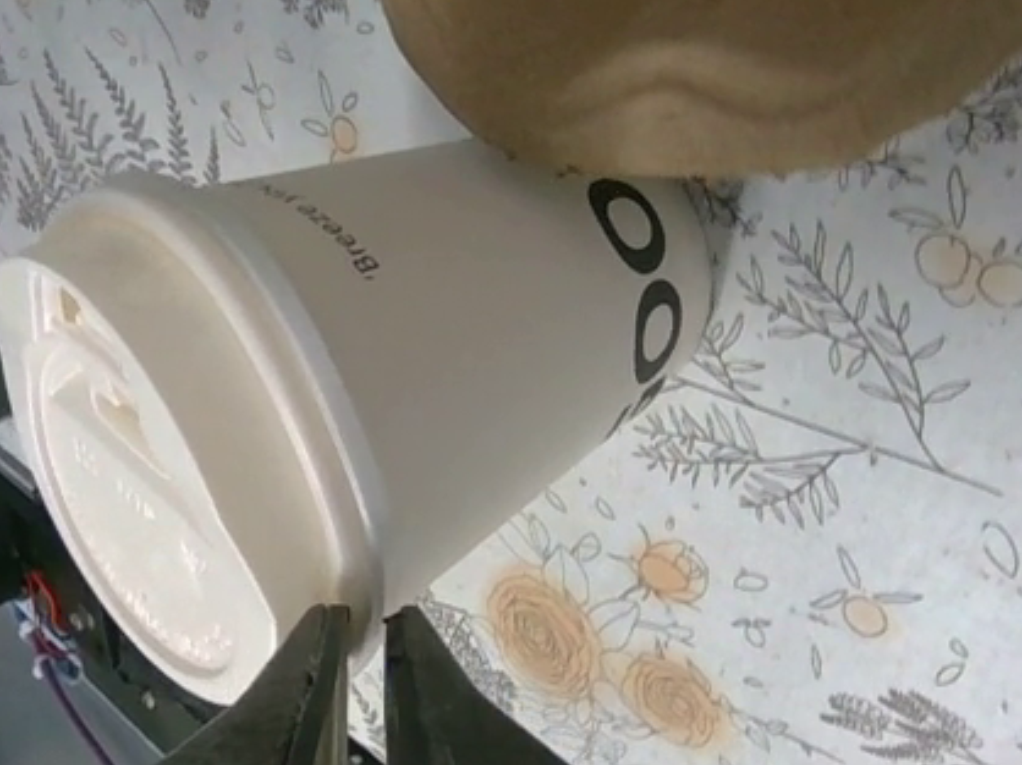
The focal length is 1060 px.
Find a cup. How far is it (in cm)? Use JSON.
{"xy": [331, 350], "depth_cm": 14.4}
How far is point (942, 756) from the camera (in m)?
0.219
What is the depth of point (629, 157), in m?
0.156
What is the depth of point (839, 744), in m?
0.237
